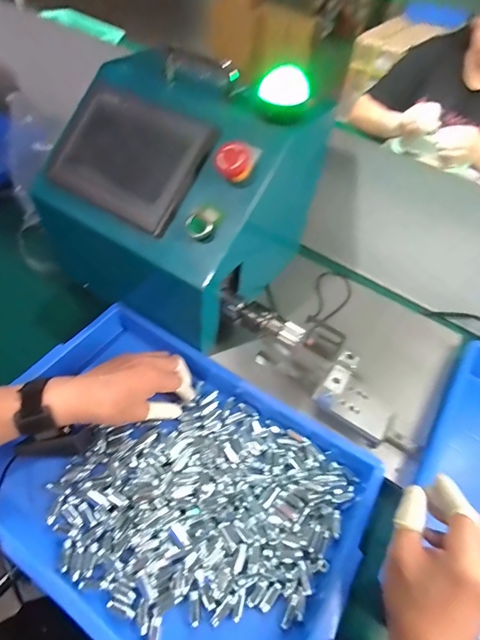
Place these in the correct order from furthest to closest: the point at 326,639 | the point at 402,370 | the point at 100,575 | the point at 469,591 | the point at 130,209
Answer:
1. the point at 402,370
2. the point at 130,209
3. the point at 100,575
4. the point at 326,639
5. the point at 469,591

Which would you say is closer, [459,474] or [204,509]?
[204,509]

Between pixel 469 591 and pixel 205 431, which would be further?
pixel 205 431

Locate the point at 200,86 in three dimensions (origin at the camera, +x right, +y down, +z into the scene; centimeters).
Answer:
(-5.0, -29.4, 45.4)

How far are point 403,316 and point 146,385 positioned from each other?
0.428 metres

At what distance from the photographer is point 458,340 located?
564 mm

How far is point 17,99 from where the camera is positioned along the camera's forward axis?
0.772 meters

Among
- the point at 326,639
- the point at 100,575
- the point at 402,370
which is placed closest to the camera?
the point at 326,639

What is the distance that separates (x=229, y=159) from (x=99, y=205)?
0.167m

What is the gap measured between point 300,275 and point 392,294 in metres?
0.165

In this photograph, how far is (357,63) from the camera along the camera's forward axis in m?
1.752

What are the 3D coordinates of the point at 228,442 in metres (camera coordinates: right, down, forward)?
(-0.014, 0.152, 0.448)

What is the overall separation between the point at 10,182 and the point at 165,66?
44.1cm

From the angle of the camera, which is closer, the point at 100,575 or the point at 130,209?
the point at 100,575

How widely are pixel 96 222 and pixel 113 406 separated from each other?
0.219 m

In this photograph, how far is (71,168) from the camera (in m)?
0.447

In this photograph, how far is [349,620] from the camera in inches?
14.92

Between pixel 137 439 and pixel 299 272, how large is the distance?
1.226 ft

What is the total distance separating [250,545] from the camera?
1.251 ft

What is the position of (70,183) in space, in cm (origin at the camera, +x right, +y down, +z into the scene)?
(-20.8, -16.8, 44.3)

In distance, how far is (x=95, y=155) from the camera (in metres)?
0.444

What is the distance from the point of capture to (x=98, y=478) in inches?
16.12

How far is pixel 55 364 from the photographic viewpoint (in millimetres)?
469
